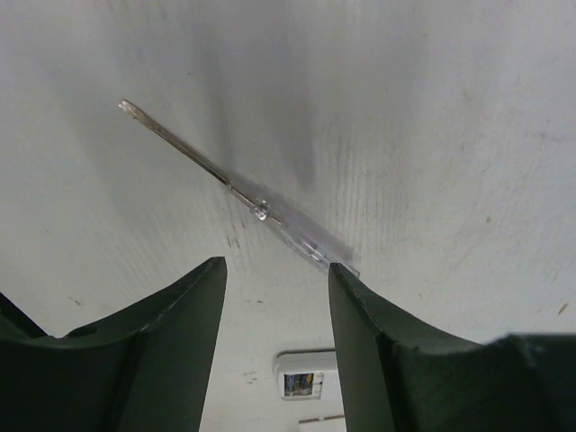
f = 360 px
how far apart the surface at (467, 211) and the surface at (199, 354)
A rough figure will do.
14 centimetres
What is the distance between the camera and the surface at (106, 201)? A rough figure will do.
16 centimetres
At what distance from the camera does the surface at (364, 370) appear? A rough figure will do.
8 centimetres
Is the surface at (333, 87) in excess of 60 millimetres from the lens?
yep
